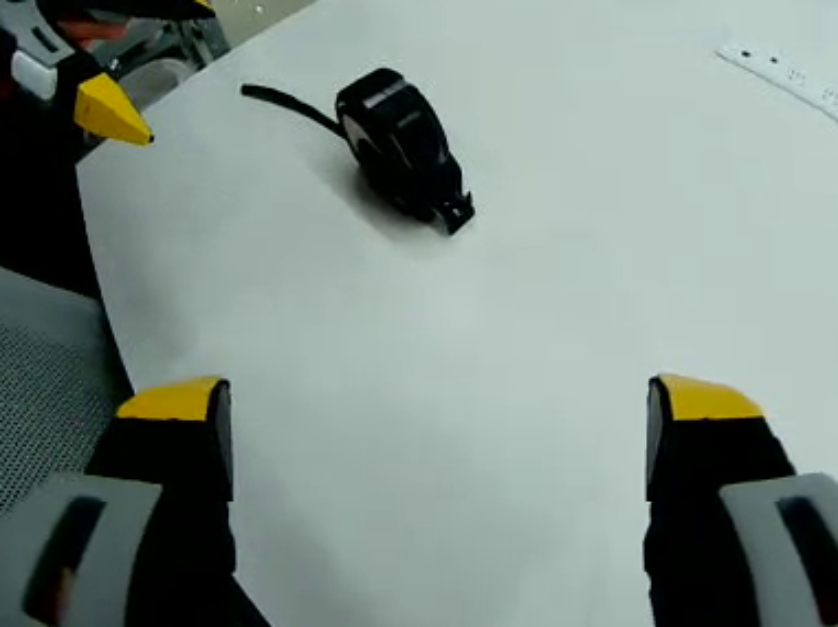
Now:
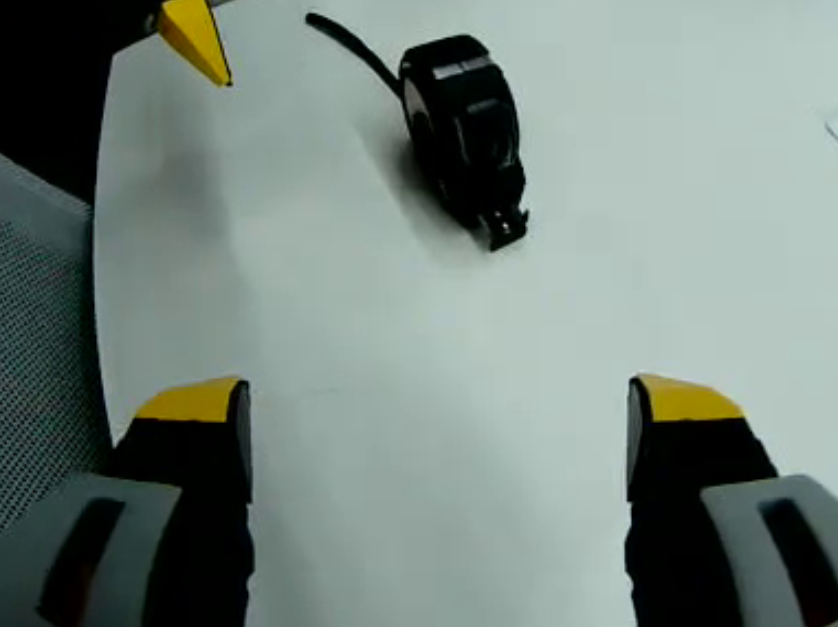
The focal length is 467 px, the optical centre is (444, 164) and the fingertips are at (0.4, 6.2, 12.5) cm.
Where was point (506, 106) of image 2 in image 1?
[428, 115]
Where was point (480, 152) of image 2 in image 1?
[418, 156]
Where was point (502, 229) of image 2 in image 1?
[453, 214]
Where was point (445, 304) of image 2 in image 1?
[423, 288]
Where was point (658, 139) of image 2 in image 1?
[569, 111]
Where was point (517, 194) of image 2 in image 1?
[458, 182]
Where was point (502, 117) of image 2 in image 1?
[427, 124]
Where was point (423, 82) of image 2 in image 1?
[358, 114]
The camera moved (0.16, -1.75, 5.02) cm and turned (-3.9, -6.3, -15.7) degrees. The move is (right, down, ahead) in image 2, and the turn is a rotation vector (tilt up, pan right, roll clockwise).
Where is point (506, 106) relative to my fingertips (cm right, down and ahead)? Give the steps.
In image 1: (428, 115)
Lens distortion: small
Without the rotation = (428, 115) rotated by (3.9, 6.3, 15.7) degrees = (497, 87)
Parallax in y = 87 - 106 = -19 px
Pixels from centre = 87 - 164 = -77 px
Depth = (focal length * move down - pixels from centre * move ahead) / parallax = (467 * (-1.75) - (-77) * 5.02) / (-19) = (-817.25 - (-386.54)) / (-19) = -430.71 / (-19) = 22.7 cm
Right of the camera = (x - centre x) * depth / focal length = (506 - 444) * 22.7 / 467 = 3.0 cm
Down from the camera = (y - centre y) * depth / focal length = (106 - 164) * 22.7 / 467 = -2.8 cm
Offset = (right, down, depth) - fingertips = (3.0, -2.8, 22.7) - (0.4, 6.2, 12.5) = (2.6, -9.0, 10.2) cm
Would closing now pinch that exact spot? no
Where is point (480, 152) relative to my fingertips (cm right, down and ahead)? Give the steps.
In image 1: (418, 156)
Lens distortion: small
Without the rotation = (418, 156) rotated by (3.9, 6.3, 15.7) degrees = (476, 125)
Parallax in y = 125 - 152 = -27 px
Pixels from centre = 125 - 164 = -39 px
Depth = (focal length * move down - pixels from centre * move ahead) / parallax = (467 * (-1.75) - (-39) * 5.02) / (-27) = (-817.25 - (-195.78)) / (-27) = -621.47 / (-27) = 23.0 cm
Right of the camera = (x - centre x) * depth / focal length = (480 - 444) * 23.0 / 467 = 1.8 cm
Down from the camera = (y - centre y) * depth / focal length = (152 - 164) * 23.0 / 467 = -0.6 cm
Offset = (right, down, depth) - fingertips = (1.8, -0.6, 23.0) - (0.4, 6.2, 12.5) = (1.4, -6.8, 10.5) cm
Would closing now pinch that exact spot? no
